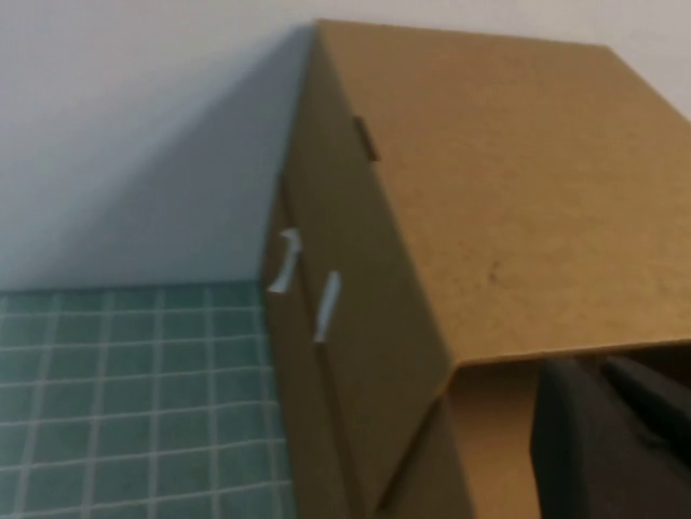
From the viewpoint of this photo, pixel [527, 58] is 473 mm away.
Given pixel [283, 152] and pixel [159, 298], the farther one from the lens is pixel [159, 298].
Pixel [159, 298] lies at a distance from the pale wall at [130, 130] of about 195 mm.
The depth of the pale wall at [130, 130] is 514 mm.
